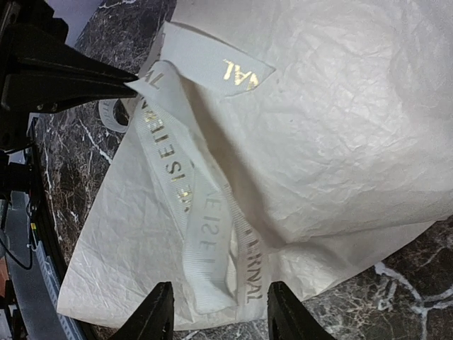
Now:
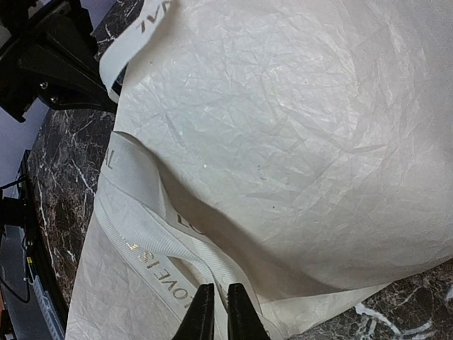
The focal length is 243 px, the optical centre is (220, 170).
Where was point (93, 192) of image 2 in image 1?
[99, 148]
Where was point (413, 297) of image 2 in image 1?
[436, 258]
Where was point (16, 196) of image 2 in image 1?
[23, 162]
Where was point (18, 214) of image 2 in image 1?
[23, 179]
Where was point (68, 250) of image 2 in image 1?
[71, 211]
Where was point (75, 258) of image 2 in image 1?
[78, 218]
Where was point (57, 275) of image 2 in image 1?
[60, 238]
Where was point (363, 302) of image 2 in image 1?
[383, 260]
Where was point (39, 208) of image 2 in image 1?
[45, 172]
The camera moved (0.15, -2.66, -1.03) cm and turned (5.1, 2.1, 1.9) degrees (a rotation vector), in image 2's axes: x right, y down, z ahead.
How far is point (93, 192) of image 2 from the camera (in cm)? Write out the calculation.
Same point in image 1: (99, 148)
Lens distortion: too large to triangulate
Depth by eye ≈ 29.9 cm
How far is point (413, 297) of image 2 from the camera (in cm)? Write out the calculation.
Same point in image 1: (436, 258)
Lens distortion: too large to triangulate
Depth by eye ≈ 11.1 cm
